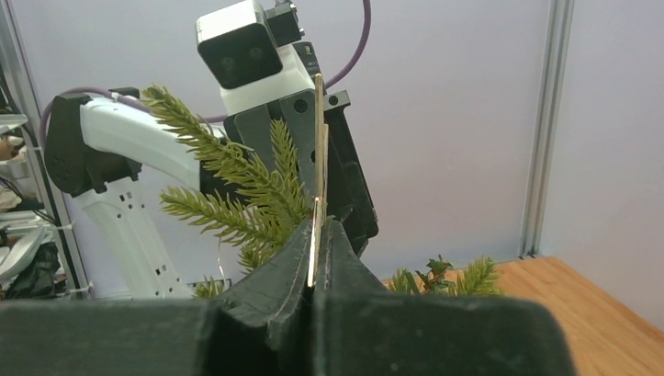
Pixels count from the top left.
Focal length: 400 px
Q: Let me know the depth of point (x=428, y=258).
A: 95.1cm
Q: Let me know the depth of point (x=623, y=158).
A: 70.9cm
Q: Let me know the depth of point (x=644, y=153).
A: 66.8cm
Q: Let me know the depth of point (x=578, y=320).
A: 70.5cm
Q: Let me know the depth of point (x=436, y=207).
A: 91.1cm
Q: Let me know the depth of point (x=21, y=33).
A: 66.1cm
